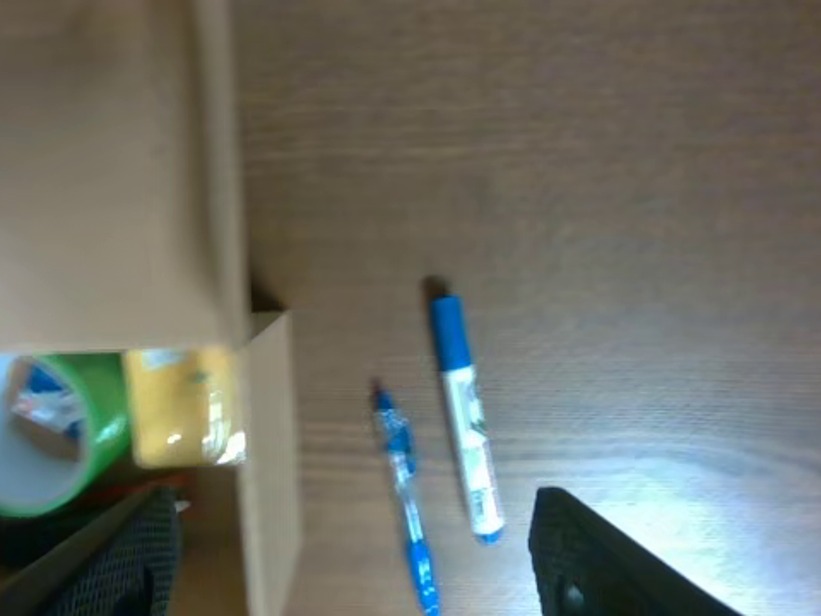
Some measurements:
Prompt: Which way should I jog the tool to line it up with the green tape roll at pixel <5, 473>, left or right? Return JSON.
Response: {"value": "left"}

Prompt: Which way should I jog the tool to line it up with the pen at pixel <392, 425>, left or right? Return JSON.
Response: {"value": "right"}

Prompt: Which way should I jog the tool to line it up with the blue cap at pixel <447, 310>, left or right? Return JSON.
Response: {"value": "right"}

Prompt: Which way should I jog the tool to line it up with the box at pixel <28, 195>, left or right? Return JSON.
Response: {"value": "left"}

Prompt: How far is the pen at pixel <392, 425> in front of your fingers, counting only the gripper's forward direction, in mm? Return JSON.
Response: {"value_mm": 178}

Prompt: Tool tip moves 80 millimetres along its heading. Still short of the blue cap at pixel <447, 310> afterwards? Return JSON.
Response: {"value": true}

